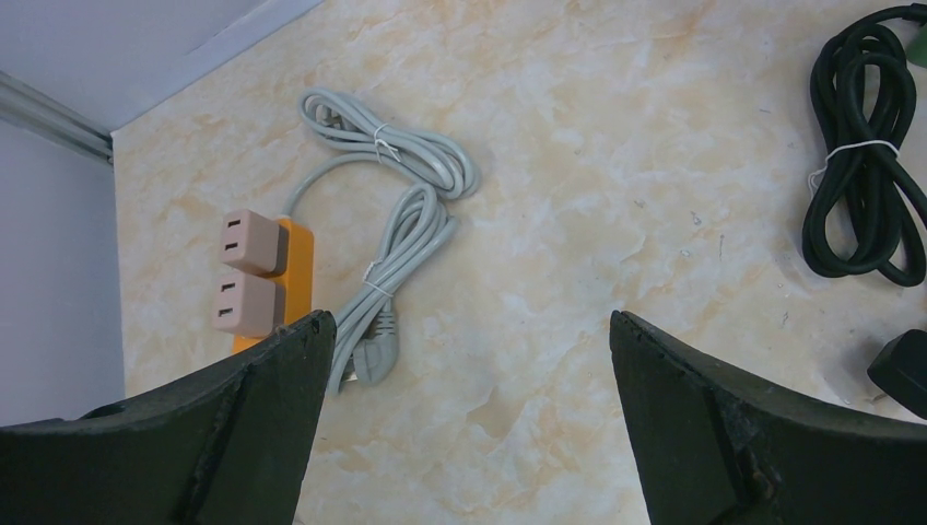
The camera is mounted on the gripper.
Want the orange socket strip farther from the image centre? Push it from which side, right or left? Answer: right
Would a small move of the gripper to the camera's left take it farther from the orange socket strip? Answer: no
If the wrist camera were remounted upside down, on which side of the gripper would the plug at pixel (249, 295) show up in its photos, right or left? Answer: right
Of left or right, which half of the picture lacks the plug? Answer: right
